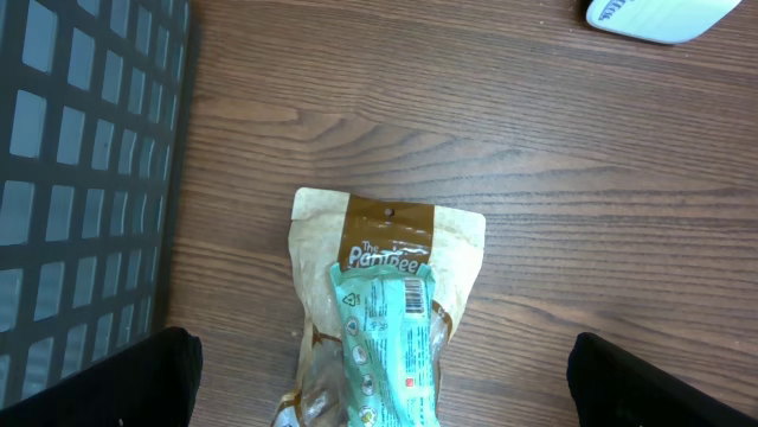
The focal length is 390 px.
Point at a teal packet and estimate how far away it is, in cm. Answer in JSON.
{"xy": [385, 295], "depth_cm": 26.6}
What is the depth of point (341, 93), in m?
0.318
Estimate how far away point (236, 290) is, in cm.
31.7
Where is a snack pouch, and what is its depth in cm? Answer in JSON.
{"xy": [391, 242], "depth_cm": 29.1}
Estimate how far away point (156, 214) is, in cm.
26.6
